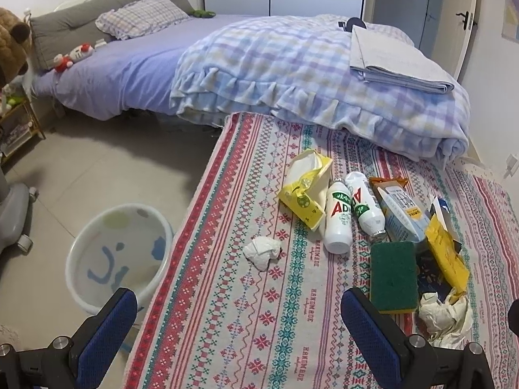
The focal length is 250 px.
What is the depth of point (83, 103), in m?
0.934
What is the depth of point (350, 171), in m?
0.416
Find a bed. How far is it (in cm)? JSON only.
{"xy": [288, 68], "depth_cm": 43.4}
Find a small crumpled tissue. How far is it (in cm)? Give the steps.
Pixel: (262, 251)
Endpoints: (251, 262), (275, 239)
Size in the image = √((275 - 251)² + (262 - 239)²) = 33 px
True size ≈ 4.2 cm
Distance from the camera = focal length · true size / size in the image = 250 · 4.2 / 33 = 31.8 cm
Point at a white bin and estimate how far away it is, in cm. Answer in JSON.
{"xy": [117, 246], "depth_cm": 43.2}
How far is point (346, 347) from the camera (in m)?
0.246
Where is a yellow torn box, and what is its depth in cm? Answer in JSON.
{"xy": [303, 187], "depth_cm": 32.1}
